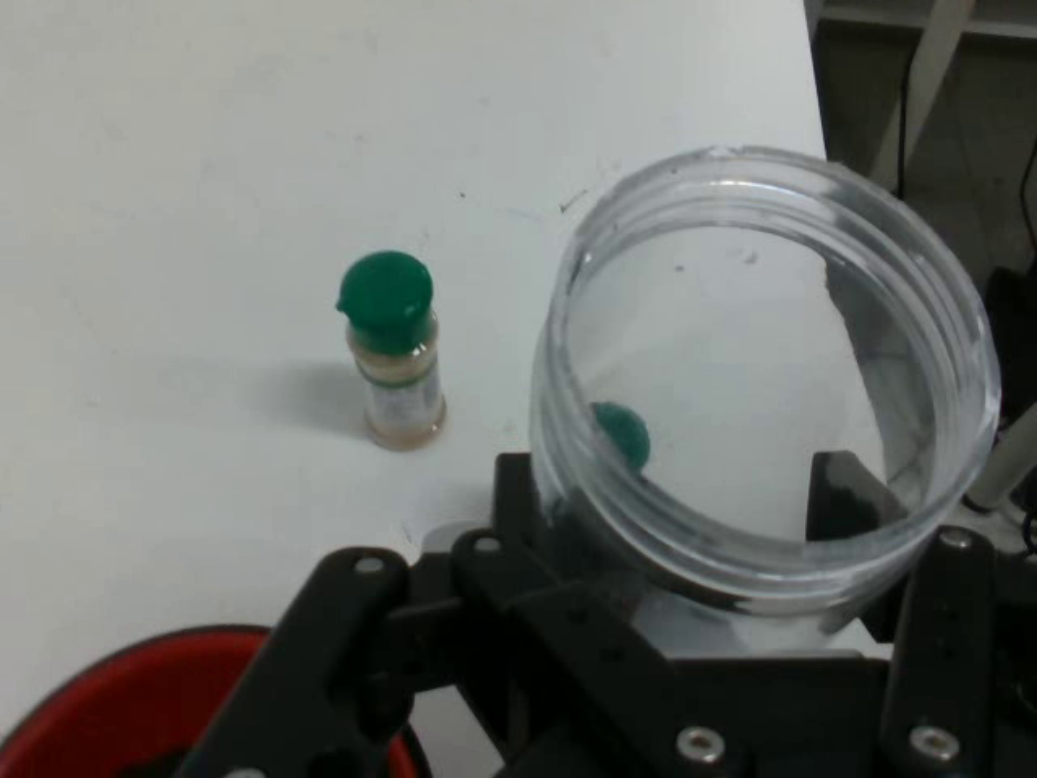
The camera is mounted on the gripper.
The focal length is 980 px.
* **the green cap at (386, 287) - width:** 3.5 cm
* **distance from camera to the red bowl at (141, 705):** 34.5 cm
